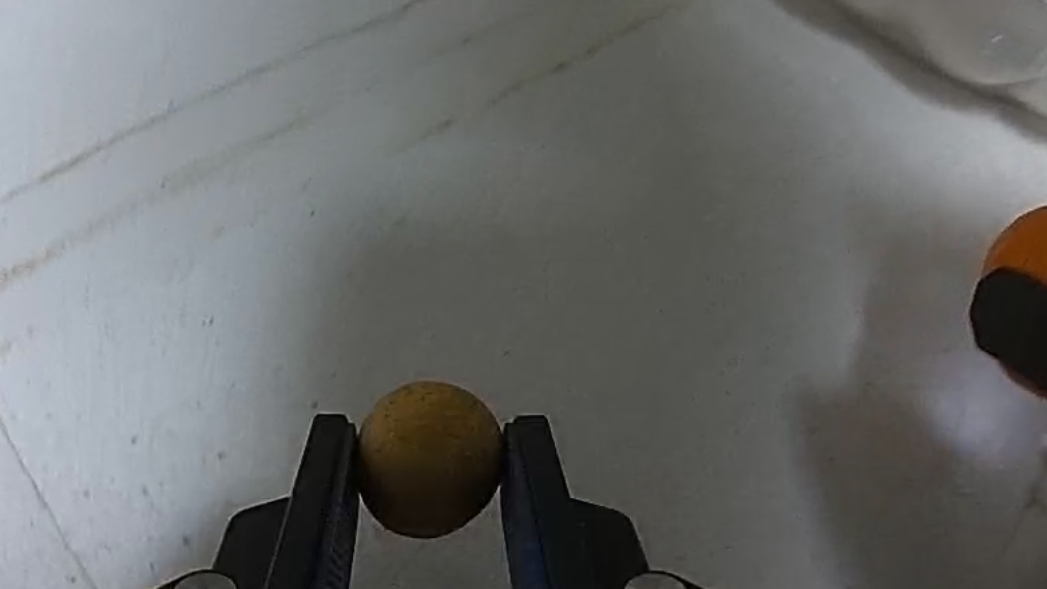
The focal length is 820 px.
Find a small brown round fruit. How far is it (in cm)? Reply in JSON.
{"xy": [428, 455], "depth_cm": 10.8}
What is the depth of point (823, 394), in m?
0.182
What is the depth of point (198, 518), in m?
0.154
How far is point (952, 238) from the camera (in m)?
0.216
